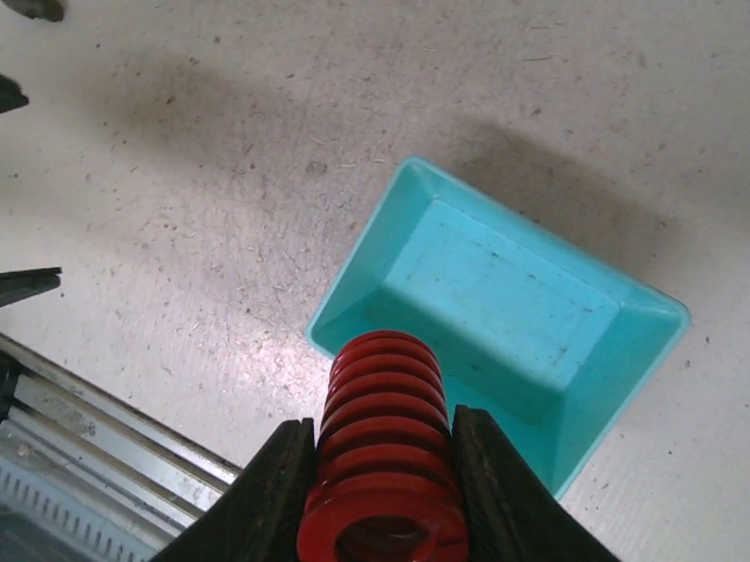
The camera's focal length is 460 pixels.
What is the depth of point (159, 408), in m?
0.34
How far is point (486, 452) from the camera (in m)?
0.07
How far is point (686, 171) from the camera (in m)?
0.24
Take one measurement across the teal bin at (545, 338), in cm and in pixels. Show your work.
Real span: about 14.0 cm
Edge pixels: (357, 243), (627, 404)
Apparent span = sqrt((627 - 357)^2 + (404 - 243)^2) = 314 px
